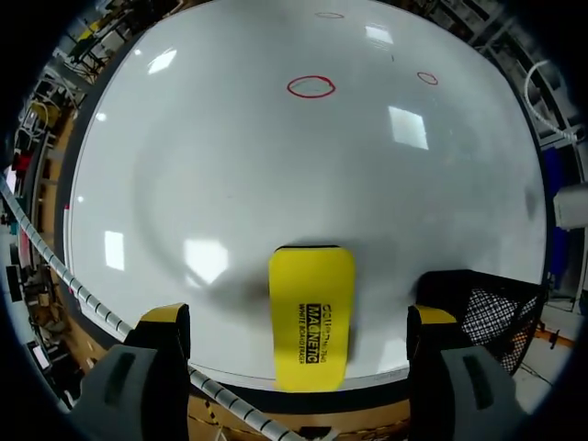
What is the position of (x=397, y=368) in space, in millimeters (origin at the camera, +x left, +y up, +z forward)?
(-95, -138, 130)

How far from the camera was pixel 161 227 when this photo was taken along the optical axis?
0.431ft

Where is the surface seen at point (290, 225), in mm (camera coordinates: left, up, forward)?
(6, 0, 133)

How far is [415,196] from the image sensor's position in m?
0.134

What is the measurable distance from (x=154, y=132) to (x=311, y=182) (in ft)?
0.529

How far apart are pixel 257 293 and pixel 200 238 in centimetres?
5.9

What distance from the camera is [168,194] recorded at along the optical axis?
0.132 meters

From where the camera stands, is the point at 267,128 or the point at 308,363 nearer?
the point at 308,363

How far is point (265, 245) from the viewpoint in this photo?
13.2cm

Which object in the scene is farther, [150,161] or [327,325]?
[150,161]

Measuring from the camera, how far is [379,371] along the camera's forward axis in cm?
13.0

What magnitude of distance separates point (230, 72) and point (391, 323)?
0.272 m

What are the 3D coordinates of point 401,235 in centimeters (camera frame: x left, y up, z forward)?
(-7.9, -0.8, 13.3)

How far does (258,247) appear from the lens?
0.132m

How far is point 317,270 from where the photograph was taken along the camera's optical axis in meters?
0.107

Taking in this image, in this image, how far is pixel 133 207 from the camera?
5.18 inches

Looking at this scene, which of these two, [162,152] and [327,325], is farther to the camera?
[162,152]

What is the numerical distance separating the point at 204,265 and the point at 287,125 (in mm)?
124

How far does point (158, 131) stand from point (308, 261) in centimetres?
18.0

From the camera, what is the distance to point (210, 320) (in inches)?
5.10

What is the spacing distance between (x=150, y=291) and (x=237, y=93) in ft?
0.636
